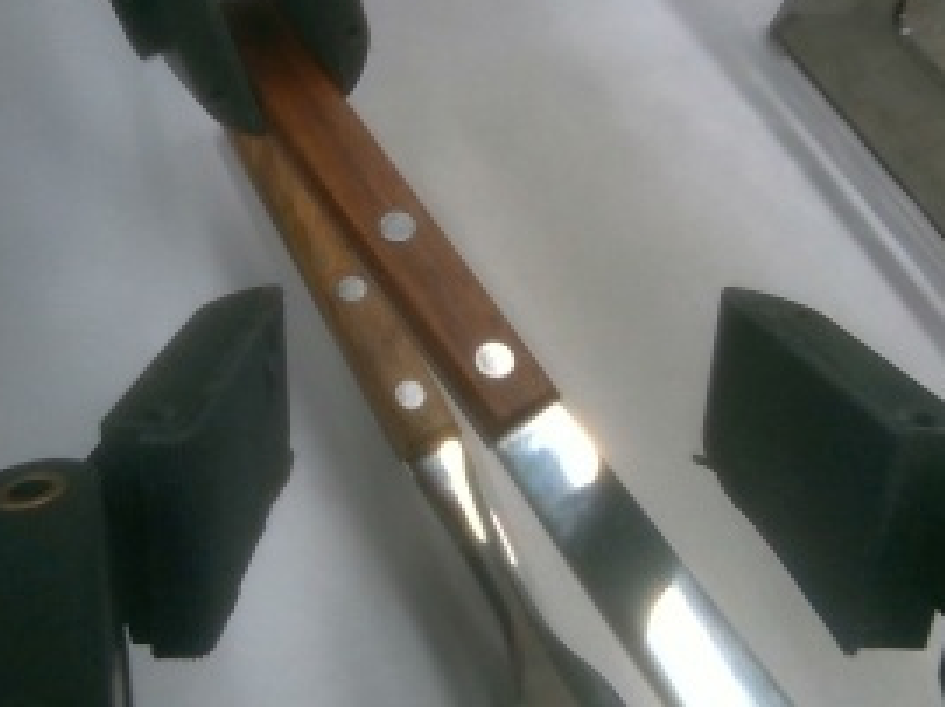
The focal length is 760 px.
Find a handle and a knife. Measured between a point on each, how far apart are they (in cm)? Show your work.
Handle: pixel (498, 383), depth ≈ 9.3 cm
Knife: pixel (691, 652), depth ≈ 8.3 cm
Gap in the image plane ≈ 3.5 cm
Depth gap = 9.3 - 8.3 = 1.0 cm
Straight-line distance = √(gap in the image plane² + depth gap²) = √(3.5² + 1.0²) = 3.6 cm
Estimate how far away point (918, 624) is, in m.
0.07
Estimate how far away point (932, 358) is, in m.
0.19
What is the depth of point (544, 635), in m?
0.14
